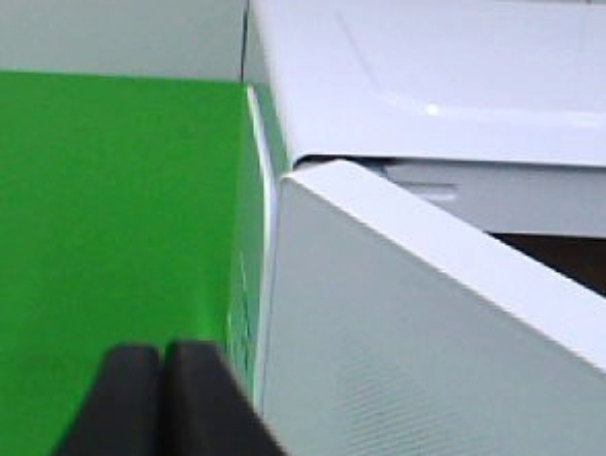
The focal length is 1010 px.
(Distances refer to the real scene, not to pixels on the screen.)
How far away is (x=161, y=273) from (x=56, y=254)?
85 millimetres

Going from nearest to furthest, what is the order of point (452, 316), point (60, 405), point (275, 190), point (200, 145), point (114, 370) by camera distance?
point (114, 370) → point (452, 316) → point (275, 190) → point (60, 405) → point (200, 145)

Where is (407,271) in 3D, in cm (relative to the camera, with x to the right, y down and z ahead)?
(3.1, 1.3, 31.3)

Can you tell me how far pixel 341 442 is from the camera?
0.375 metres

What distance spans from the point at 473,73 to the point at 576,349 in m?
0.171

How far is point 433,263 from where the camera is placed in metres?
0.303

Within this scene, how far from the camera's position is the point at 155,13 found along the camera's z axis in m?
1.028

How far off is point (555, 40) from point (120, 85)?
68.9 cm

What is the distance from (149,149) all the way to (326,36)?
1.691 feet

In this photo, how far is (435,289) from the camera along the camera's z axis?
0.307m

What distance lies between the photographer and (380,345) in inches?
13.36

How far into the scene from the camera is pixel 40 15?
3.339 ft

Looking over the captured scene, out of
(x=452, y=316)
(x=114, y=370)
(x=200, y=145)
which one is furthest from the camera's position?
(x=200, y=145)

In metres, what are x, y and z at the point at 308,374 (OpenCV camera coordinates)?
(0.001, 0.053, 0.380)

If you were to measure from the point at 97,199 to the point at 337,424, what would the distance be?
1.705 ft

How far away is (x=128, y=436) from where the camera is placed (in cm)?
9.4

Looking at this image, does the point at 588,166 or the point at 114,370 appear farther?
the point at 588,166

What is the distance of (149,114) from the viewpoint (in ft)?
3.340

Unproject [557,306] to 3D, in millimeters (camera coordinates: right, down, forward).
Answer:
(68, 21, 294)

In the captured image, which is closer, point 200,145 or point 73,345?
point 73,345

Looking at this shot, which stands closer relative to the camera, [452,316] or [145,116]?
[452,316]

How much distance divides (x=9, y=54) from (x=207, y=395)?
0.998 meters

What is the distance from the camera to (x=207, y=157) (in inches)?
37.13
